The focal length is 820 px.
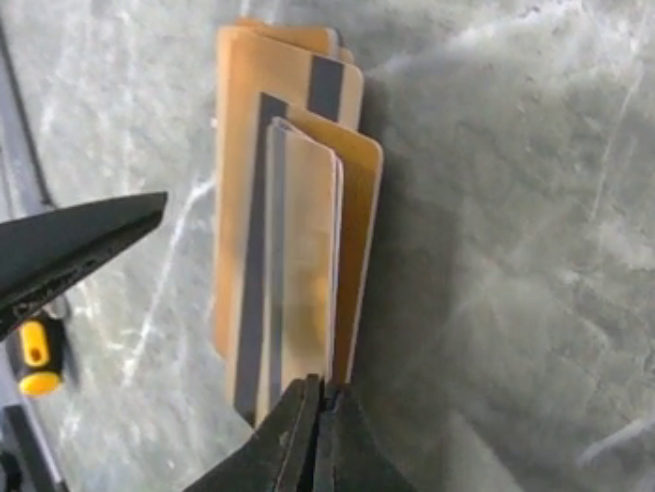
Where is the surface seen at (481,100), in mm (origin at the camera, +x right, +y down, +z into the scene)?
(27, -25, 141)

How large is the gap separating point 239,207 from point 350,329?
2.22 inches

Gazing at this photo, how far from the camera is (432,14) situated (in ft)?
0.493

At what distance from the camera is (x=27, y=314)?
0.179m

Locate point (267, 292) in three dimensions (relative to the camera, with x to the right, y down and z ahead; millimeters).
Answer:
(-14, 11, 195)

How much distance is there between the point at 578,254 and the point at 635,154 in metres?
0.018

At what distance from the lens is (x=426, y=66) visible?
153mm

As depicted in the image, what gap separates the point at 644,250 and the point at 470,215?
0.037 m

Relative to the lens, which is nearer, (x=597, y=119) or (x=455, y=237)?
(x=597, y=119)

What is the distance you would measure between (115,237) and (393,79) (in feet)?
0.246

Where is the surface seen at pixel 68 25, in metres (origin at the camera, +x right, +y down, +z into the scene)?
(-0.104, -0.088, 0.337)

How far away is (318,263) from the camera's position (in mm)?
169

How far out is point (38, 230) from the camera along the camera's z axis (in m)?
0.196

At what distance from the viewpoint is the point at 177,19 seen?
24.5 cm

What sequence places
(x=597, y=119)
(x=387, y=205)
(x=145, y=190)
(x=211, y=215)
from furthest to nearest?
(x=145, y=190)
(x=211, y=215)
(x=387, y=205)
(x=597, y=119)

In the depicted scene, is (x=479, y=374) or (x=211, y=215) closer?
(x=479, y=374)

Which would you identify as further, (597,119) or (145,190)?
(145,190)

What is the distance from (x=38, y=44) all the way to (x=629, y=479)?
1.104 ft

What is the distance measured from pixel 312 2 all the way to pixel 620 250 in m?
0.096

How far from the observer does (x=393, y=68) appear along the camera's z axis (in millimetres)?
161

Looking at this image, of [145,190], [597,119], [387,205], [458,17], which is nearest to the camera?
[597,119]

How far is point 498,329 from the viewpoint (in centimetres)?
14.2

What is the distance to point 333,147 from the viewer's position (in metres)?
0.168
